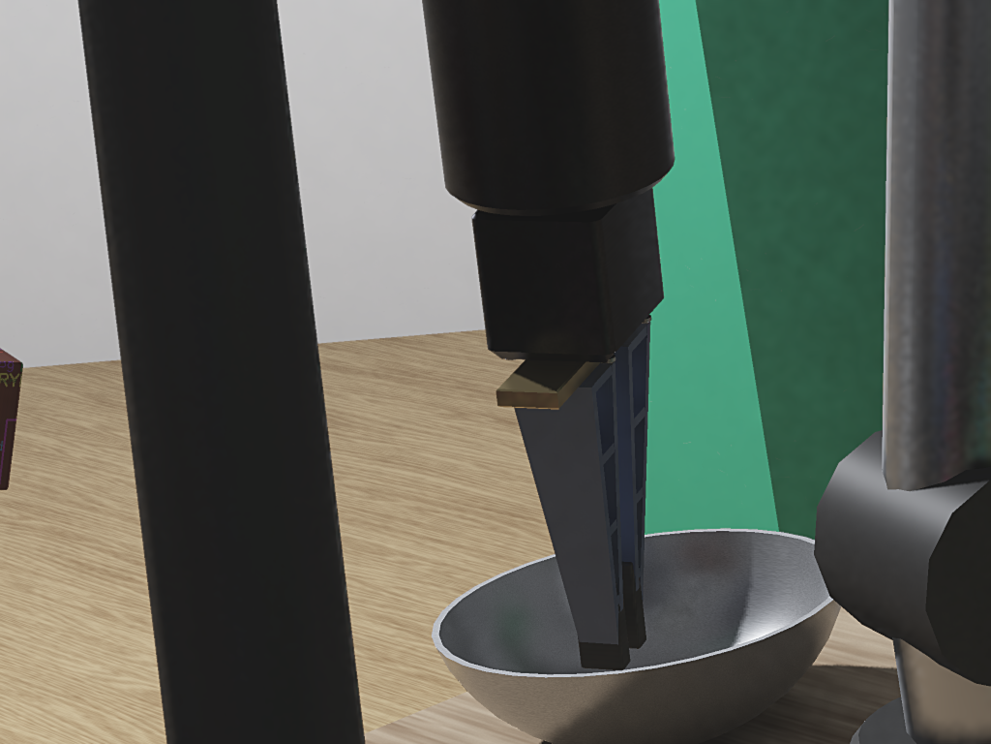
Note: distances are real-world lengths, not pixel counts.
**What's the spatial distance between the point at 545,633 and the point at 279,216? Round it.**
about 0.8 meters

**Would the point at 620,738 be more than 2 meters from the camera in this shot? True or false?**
false

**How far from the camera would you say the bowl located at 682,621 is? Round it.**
about 1.6 meters

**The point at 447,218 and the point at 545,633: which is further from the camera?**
the point at 447,218

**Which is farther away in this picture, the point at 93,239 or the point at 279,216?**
the point at 93,239

